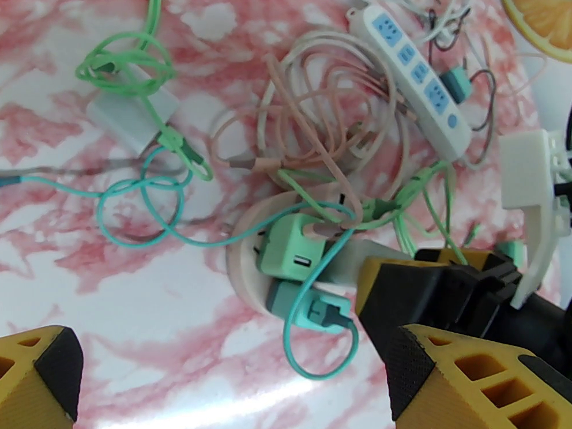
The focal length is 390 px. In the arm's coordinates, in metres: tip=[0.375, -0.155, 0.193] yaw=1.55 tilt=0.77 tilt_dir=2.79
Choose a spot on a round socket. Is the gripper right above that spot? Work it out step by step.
Round socket: pixel (243, 224)
Where the gripper would land: (132, 284)
Offset right in the picture ~ 0.082 m
Offset up in the picture ~ 0.046 m
Picture right, in the arm's axes = (cos(yaw), sin(yaw)) = (cos(1.55), sin(1.55)) = (0.021, 1.000)
Picture up, in the arm's axes = (-sin(yaw), cos(yaw)) = (-1.000, 0.021)
Move = offset right * picture right + offset up * picture up = 0.082 * (0.021, 1.000) + 0.046 * (-1.000, 0.021) = (-0.044, 0.083) m
New position = tip + move = (0.375, -0.155) + (-0.044, 0.083) = (0.331, -0.072) m
Length of the move = sqrt((-0.044)**2 + 0.083**2) = 0.094 m
Lined up (within 0.02 m)? 0.094 >= 0.02, so no
